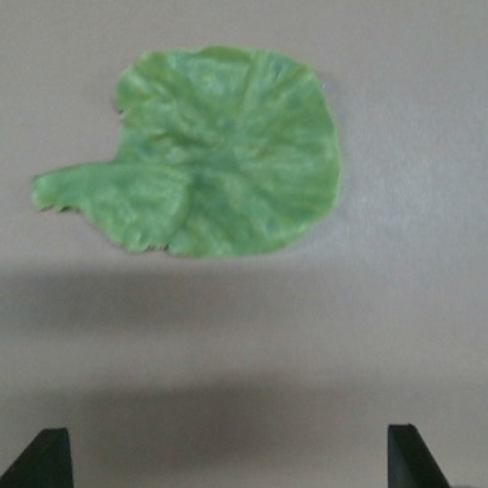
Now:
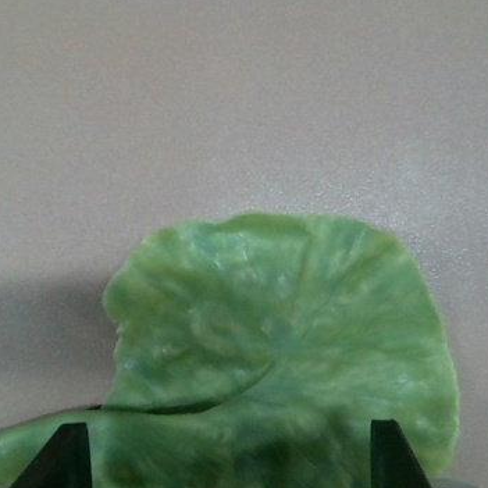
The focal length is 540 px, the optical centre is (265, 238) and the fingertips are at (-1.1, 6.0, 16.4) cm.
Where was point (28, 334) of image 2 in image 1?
[62, 114]
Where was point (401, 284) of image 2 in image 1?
[307, 94]
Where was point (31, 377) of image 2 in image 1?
[62, 144]
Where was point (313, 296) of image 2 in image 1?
[251, 103]
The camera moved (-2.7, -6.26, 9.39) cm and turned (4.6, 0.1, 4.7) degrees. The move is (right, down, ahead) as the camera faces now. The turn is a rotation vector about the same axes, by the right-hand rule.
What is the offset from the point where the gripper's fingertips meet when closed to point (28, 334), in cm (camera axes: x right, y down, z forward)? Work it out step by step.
In image 1: (62, 114)
Lens distortion: small
With the camera's turn undone = (62, 114) rotated by (-4.6, -0.1, -4.7) degrees = (56, 176)
Parallax in y = 176 - 334 = -158 px
Pixels from centre = 176 - 238 = -62 px
Depth = (focal length * move down - pixels from centre * move ahead) / parallax = (540 * (-6.26) - (-62) * 9.39) / (-158) = (-3380.4 - (-582.18)) / (-158) = -2798.22 / (-158) = 17.7 cm
Right of the camera = (x - centre x) * depth / focal length = (28 - 265) * 17.7 / 540 = -7.8 cm
Down from the camera = (y - centre y) * depth / focal length = (334 - 238) * 17.7 / 540 = 3.1 cm
Offset = (right, down, depth) - fingertips = (-7.8, 3.1, 17.7) - (-1.1, 6.0, 16.4) = (-6.7, -2.9, 1.3) cm
Is that point where the fingertips would close? no
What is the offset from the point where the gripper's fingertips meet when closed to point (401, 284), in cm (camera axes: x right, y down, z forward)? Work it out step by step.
In image 1: (307, 94)
Lens distortion: small
With the camera's turn undone = (307, 94) rotated by (-4.6, -0.1, -4.7) degrees = (295, 137)
Parallax in y = 137 - 284 = -147 px
Pixels from centre = 137 - 238 = -101 px
Depth = (focal length * move down - pixels from centre * move ahead) / parallax = (540 * (-6.26) - (-101) * 9.39) / (-147) = (-3380.4 - (-948.39)) / (-147) = -2432.01 / (-147) = 16.5 cm
Right of the camera = (x - centre x) * depth / focal length = (401 - 265) * 16.5 / 540 = 4.2 cm
Down from the camera = (y - centre y) * depth / focal length = (284 - 238) * 16.5 / 540 = 1.4 cm
Offset = (right, down, depth) - fingertips = (4.2, 1.4, 16.5) - (-1.1, 6.0, 16.4) = (5.3, -4.6, 0.1) cm
Is that point where the fingertips would close? no
